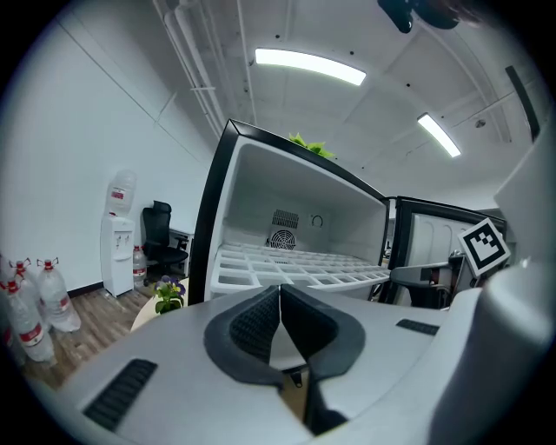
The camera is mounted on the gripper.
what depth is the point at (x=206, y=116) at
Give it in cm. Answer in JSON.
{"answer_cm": 178.2}
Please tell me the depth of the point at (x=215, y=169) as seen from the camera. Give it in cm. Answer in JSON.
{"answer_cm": 14.9}
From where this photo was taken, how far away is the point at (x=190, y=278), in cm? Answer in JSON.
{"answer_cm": 14.0}
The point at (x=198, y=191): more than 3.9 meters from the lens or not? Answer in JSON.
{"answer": false}
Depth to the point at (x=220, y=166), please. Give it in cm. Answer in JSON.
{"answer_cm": 15.1}
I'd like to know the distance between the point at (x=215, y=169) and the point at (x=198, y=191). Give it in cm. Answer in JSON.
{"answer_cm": 324.1}
